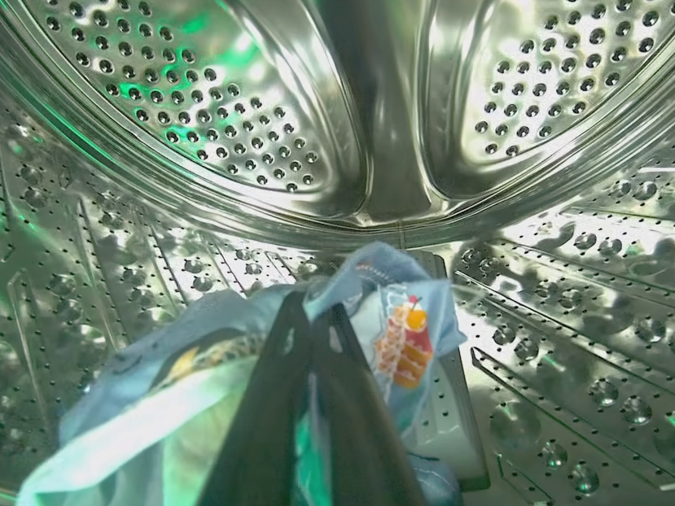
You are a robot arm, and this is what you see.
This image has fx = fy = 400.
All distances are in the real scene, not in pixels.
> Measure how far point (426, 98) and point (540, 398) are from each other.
21 centimeters
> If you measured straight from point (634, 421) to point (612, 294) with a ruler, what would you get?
Close to 7 centimeters.
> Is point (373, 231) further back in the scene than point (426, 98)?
Yes.
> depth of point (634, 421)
I'd say 21 centimeters.
